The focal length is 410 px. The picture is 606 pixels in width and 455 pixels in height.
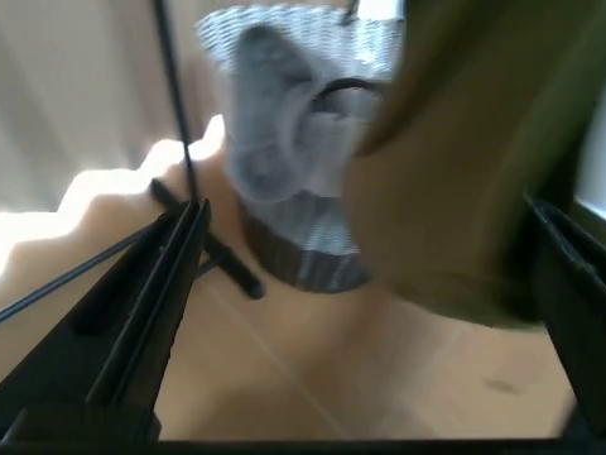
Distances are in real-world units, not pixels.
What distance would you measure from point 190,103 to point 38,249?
46.9 centimetres

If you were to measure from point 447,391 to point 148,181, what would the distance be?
82.3 cm

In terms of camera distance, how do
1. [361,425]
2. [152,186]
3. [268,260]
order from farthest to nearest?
[152,186]
[268,260]
[361,425]

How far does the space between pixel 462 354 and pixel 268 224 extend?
473mm

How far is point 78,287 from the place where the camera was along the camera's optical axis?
86.0cm

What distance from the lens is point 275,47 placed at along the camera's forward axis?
46.8 centimetres

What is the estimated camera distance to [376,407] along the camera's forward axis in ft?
2.455

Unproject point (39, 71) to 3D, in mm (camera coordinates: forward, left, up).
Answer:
(767, 470, 280)

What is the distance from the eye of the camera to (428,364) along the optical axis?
2.643 ft

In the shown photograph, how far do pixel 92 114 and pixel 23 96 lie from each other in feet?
0.406

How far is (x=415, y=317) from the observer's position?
859 mm

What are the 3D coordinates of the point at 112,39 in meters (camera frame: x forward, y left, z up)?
(0.793, 0.354, 0.351)

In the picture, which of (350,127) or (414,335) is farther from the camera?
(414,335)

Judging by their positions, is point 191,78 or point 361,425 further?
point 191,78

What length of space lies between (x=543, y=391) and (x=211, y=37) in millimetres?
916

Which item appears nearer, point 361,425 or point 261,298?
point 361,425

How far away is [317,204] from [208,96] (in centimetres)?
56.1

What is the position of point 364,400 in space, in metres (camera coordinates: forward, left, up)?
(0.754, -0.113, -0.316)

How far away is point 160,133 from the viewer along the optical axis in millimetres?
1024

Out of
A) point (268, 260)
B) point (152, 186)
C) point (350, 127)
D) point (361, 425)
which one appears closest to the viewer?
point (350, 127)

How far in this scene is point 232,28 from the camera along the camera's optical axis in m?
0.742

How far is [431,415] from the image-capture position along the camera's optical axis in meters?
0.748

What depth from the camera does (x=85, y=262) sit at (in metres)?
0.904
